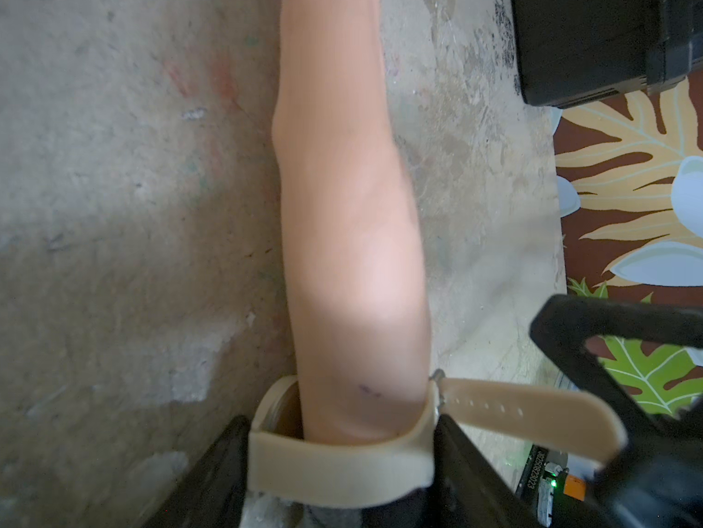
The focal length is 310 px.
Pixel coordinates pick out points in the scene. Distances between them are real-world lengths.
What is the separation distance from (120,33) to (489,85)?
10.47 inches

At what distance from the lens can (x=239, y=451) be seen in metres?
0.084

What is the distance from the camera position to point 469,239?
0.737ft

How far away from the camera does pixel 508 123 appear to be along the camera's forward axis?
11.42 inches

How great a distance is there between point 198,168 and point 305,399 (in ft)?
0.232

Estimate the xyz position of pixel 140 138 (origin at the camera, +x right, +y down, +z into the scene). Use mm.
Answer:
(-55, -31, 79)

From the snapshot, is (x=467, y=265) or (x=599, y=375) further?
(x=467, y=265)

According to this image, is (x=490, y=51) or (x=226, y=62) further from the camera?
(x=490, y=51)

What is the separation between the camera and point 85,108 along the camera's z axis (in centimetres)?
7.1

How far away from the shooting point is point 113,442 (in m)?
0.075

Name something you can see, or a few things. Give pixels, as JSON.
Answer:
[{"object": "watch", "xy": [336, 469]}]

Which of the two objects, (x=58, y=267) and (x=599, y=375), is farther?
(x=599, y=375)

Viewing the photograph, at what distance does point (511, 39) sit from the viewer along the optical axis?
30.1 centimetres

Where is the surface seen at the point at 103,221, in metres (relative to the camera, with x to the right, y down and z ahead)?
(-0.060, -0.010, 0.074)

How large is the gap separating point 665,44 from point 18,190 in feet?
1.249

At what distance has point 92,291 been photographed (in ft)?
0.237

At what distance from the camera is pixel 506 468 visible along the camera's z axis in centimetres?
27.4

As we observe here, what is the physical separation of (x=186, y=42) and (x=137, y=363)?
0.278 feet
